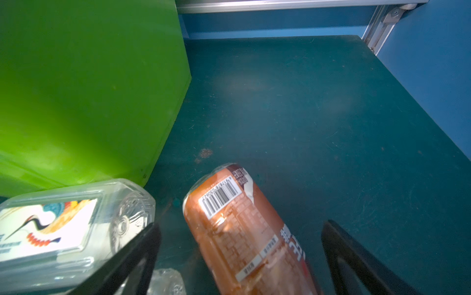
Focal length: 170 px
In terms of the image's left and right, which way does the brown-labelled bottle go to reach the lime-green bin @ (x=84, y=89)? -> left
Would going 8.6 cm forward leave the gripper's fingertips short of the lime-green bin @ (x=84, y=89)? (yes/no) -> no
